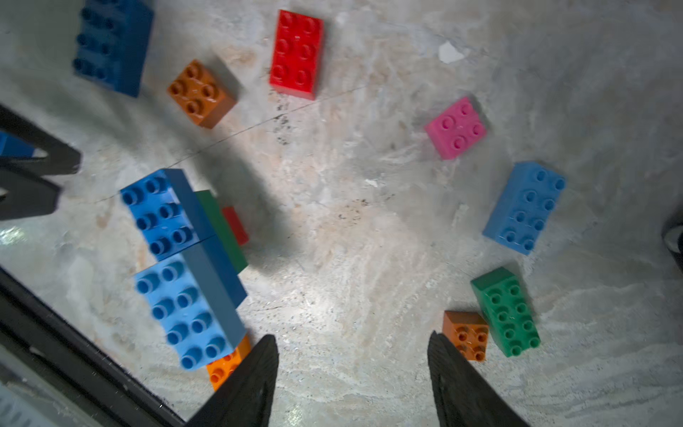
Prompt: Suppose the picture is rotated 360 degrees. Which side of the gripper would the pink brick near (456, 129) then be on, left or right?
A: right
B: left
Response: A: right

Prompt: Should someone push the small light blue brick near (527, 202) rightward, as the camera sees it, to bring it within the gripper's reach?
A: yes
B: no
Response: B: no

Prompt: Viewing this image upside down (turned, not mirrored), which side of the dark blue brick near (112, 40) is the small light blue brick near (527, 202) on, right or left?
A: left
B: right
Response: A: left

Prompt: Along the camera's left-right direction, which way would the pink brick near (456, 129) have to move to get farther from the dark blue brick near (112, 40): left or right?
A: left
B: right
Response: B: right

Prompt: Which side of the small orange brick near (205, 100) is its near side to the gripper, left or right, as the camera sees it?
A: right
B: left
Response: A: right

